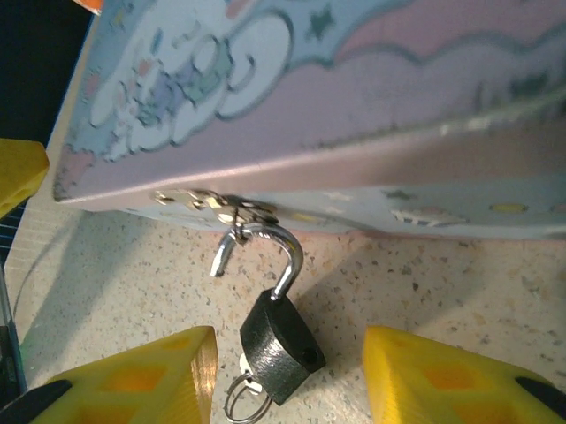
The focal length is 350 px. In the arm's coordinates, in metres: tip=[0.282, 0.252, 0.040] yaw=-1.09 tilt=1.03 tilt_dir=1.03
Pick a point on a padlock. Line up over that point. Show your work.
Padlock: at (281, 341)
Spot straight below the gripper: (352, 343)
Offset right in the picture ≈ -0.015 m
Offset up in the picture ≈ 0.001 m
Picture right, in the arm's axes = (cos(yaw), sin(yaw)) = (cos(-1.09), sin(-1.09)) = (0.462, -0.887)
Picture up, in the arm's axes = (-sin(yaw), cos(yaw)) = (0.887, 0.462)
Move = offset right × picture right + offset up × picture up = -0.015 × (0.462, -0.887) + 0.001 × (0.887, 0.462) = (-0.006, 0.014) m
Target = tip + move = (0.282, 0.252) + (-0.006, 0.014) = (0.276, 0.266) m
Length of the move = √((-0.006)² + 0.014²) = 0.015 m
Lined up already (within 0.02 m)? 0.015 < 0.02, so yes
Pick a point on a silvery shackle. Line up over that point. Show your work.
Silvery shackle: at (291, 255)
Spot straight below the gripper: (352, 343)
Offset right in the picture ≈ -0.004 m
Offset up in the picture ≈ 0.026 m
Picture right, in the arm's axes = (cos(yaw), sin(yaw)) = (cos(-1.09), sin(-1.09)) = (0.462, -0.887)
Picture up, in the arm's axes = (-sin(yaw), cos(yaw)) = (0.887, 0.462)
Move = offset right × picture right + offset up × picture up = -0.004 × (0.462, -0.887) + 0.026 × (0.887, 0.462) = (0.021, 0.016) m
Target = tip + move = (0.282, 0.252) + (0.021, 0.016) = (0.303, 0.268) m
Length of the move = √(0.021² + 0.016²) = 0.026 m
Lined up already (within 0.02 m)? 0.026 ≥ 0.02, so no
